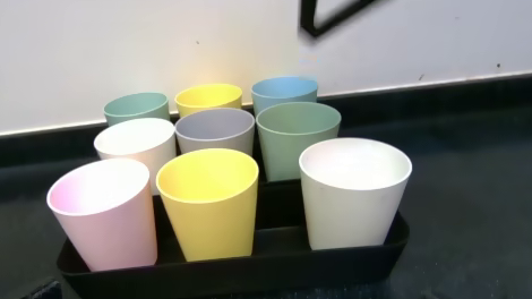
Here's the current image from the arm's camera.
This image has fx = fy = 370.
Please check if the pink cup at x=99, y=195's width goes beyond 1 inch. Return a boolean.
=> True
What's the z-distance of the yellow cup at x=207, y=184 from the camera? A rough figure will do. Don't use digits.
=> Twelve inches
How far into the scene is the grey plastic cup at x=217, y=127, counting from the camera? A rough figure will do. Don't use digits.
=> Fifteen inches
